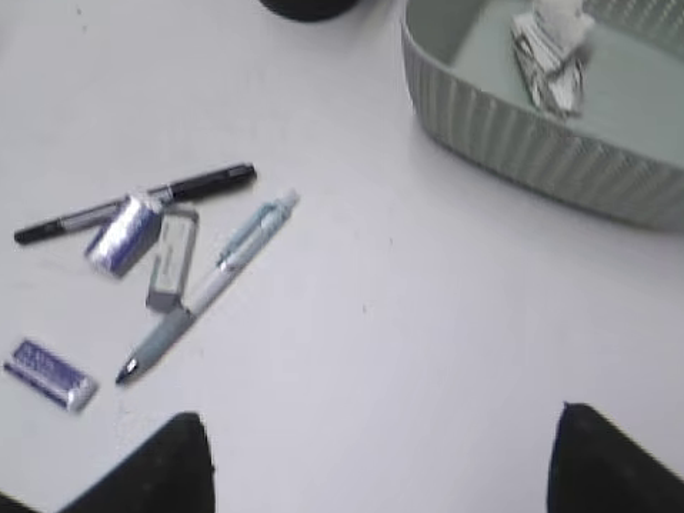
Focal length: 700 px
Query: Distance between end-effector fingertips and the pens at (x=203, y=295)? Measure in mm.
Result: From the fingertips, the distance to the pens at (x=203, y=295) comes to 285mm.
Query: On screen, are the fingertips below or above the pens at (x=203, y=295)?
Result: In the image, the fingertips are below the pens at (x=203, y=295).
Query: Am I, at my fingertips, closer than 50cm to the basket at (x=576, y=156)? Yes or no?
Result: Yes
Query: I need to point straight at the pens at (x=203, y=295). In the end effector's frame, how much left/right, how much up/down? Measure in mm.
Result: To center the pens at (x=203, y=295) on the tool axis, the gripper moves 95mm left and 75mm down.
